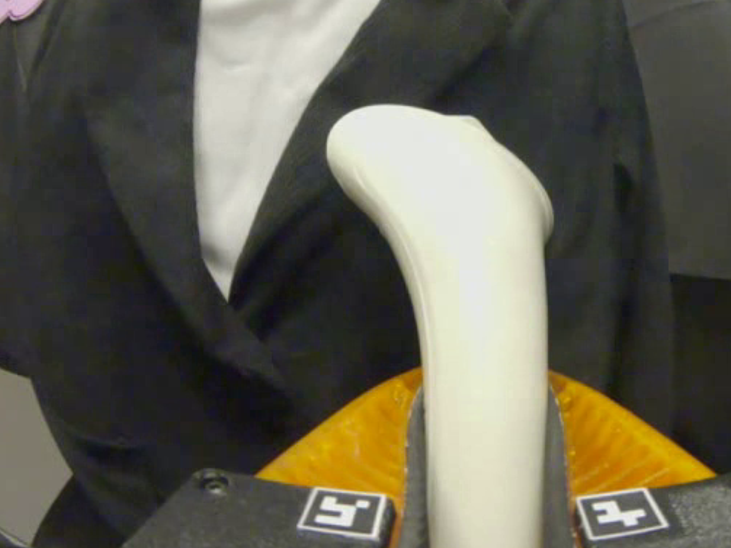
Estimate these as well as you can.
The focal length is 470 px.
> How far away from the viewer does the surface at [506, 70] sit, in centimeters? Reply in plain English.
The estimated depth of the surface at [506, 70] from the camera is 21.2 cm.
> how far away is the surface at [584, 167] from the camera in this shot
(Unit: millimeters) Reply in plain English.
The surface at [584, 167] is at a depth of 221 mm.
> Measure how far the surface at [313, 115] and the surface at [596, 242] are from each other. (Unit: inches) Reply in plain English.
As the crow flies, the surface at [313, 115] to the surface at [596, 242] is 6.5 in.
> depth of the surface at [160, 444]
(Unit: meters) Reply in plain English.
The camera sees the surface at [160, 444] at a depth of 0.261 m.
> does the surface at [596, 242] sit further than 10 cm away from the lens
yes
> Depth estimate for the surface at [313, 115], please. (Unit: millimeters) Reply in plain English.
Looking through the camera, the surface at [313, 115] is about 213 mm away.
